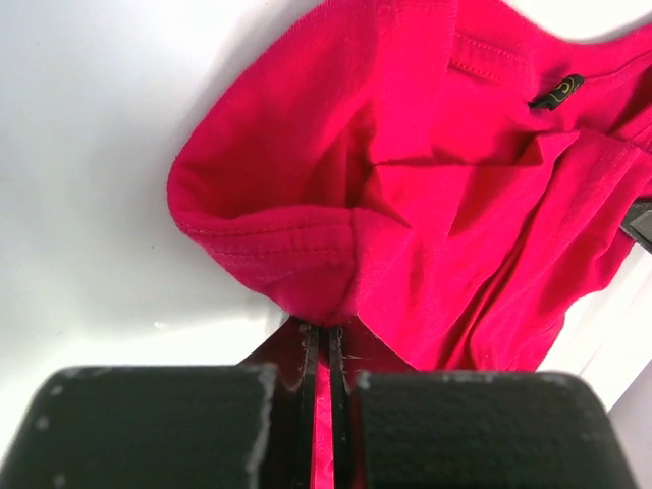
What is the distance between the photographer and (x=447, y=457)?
1.18 inches

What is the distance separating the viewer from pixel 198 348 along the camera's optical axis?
0.139m

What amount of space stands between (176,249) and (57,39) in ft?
0.183

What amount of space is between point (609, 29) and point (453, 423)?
0.651ft

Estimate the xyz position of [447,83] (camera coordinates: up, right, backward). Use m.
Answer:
(0.053, 0.038, -0.128)

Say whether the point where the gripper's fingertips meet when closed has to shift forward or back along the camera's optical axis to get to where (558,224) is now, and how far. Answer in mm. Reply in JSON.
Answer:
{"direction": "forward", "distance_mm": 50}

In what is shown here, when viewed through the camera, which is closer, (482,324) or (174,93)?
(174,93)

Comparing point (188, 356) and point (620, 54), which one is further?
point (620, 54)

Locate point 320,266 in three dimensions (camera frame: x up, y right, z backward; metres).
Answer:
(-0.005, -0.002, -0.109)

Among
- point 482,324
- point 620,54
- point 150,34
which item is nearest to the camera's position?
point 150,34

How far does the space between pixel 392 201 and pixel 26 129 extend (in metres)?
0.099

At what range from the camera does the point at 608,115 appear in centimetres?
19.0

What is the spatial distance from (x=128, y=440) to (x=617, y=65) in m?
0.221

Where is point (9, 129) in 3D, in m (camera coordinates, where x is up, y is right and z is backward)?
(0.024, -0.065, -0.080)

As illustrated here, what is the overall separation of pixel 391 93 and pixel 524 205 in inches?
3.97

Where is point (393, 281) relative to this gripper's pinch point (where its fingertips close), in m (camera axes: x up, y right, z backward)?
(0.004, 0.027, -0.009)

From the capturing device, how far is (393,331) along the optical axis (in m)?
0.178

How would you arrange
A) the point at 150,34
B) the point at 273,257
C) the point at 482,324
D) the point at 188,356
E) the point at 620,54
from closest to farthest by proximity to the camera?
the point at 150,34 < the point at 273,257 < the point at 188,356 < the point at 620,54 < the point at 482,324

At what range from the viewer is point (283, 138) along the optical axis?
10.6 centimetres

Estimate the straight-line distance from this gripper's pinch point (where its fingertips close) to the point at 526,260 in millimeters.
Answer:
115

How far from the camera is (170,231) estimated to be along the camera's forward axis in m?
0.110

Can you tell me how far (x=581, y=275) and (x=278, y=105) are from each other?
226 mm

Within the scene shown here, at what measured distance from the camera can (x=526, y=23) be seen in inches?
5.12

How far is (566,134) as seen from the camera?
17.1 centimetres

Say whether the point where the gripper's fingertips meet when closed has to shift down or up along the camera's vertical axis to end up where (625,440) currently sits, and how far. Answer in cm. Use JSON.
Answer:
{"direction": "down", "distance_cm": 36.4}

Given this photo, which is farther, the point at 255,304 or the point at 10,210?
the point at 255,304

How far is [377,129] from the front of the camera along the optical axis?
117mm
